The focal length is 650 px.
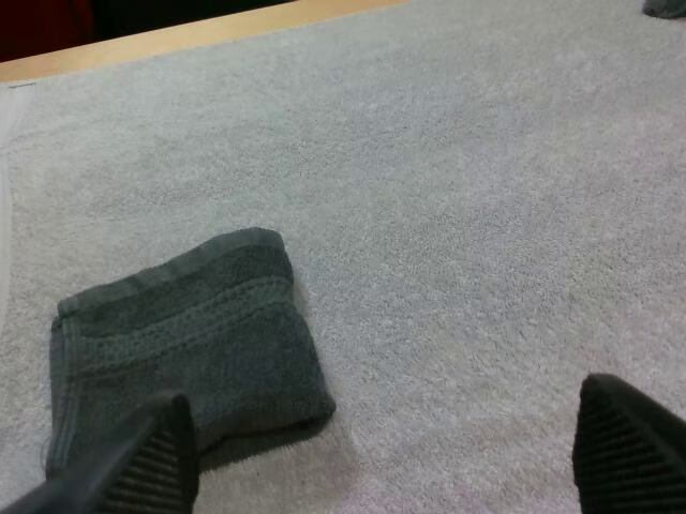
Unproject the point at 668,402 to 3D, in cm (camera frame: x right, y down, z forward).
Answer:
(15.6, 6.7, 33.0)

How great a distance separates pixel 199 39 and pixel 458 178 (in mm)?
317

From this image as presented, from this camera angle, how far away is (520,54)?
54.5 cm

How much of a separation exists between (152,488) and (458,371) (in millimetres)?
281

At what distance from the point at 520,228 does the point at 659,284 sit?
0.087 meters

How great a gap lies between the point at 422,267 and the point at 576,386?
0.379 ft

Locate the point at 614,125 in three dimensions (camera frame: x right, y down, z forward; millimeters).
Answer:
(185, -103, 473)

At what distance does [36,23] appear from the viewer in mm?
1091

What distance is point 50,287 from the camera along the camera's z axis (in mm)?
426

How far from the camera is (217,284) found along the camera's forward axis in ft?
1.258

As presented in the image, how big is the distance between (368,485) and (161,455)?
9.53 inches

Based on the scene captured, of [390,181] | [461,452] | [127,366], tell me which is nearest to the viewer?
[461,452]

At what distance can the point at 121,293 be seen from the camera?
0.392 m

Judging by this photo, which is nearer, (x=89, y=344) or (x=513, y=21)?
(x=89, y=344)

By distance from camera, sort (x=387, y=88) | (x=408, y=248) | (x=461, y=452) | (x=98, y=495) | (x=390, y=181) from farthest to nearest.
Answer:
(x=387, y=88), (x=390, y=181), (x=408, y=248), (x=461, y=452), (x=98, y=495)

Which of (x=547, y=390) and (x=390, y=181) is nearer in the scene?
(x=547, y=390)

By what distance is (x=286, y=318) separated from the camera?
1.176 ft

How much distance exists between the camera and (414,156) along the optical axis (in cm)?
47.5

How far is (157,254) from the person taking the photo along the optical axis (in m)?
0.437

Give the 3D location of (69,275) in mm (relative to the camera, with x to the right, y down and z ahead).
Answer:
(-189, 4, 432)

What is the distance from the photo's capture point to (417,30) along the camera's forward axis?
586mm

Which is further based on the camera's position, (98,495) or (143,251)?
(143,251)

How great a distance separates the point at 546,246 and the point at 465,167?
90mm
